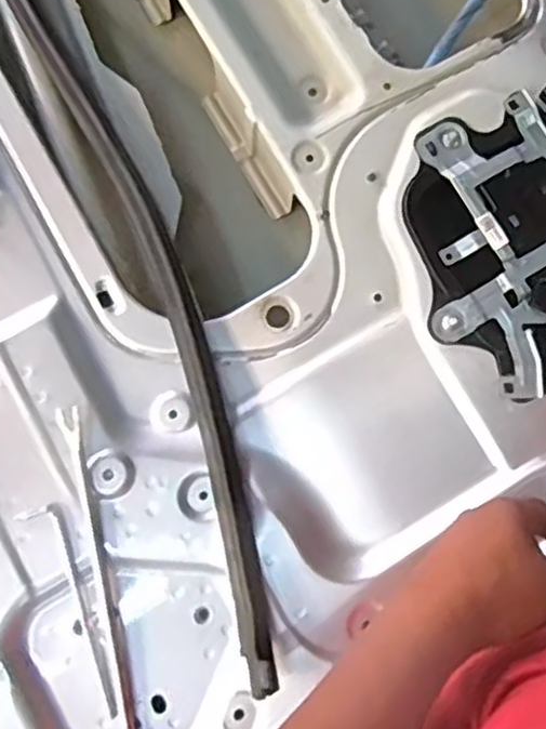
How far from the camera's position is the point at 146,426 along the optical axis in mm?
616

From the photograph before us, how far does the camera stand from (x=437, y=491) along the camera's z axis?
58.2 centimetres

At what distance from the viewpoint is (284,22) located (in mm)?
644

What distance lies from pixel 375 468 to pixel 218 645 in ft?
0.575

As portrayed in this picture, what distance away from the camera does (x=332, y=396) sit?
60.4cm

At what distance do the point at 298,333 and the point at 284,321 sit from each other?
0.015 metres

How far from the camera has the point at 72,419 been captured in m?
0.604

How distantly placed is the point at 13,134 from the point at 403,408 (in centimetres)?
41.1

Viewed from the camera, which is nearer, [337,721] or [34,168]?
[337,721]

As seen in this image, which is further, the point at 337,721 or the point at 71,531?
the point at 71,531

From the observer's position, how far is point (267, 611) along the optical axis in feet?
1.892

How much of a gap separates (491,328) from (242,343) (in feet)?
0.668

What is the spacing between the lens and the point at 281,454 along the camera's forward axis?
59.9 centimetres

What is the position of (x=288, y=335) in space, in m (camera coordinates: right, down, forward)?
(0.015, -0.026, 0.614)

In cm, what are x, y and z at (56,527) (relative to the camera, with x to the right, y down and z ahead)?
(-15.8, 11.9, 60.4)

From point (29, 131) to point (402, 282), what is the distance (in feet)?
1.156

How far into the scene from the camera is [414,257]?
594 millimetres

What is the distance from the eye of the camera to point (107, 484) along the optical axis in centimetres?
60.6

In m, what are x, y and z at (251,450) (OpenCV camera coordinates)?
(-0.013, 0.065, 0.602)

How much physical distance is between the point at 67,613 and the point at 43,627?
1.9 centimetres
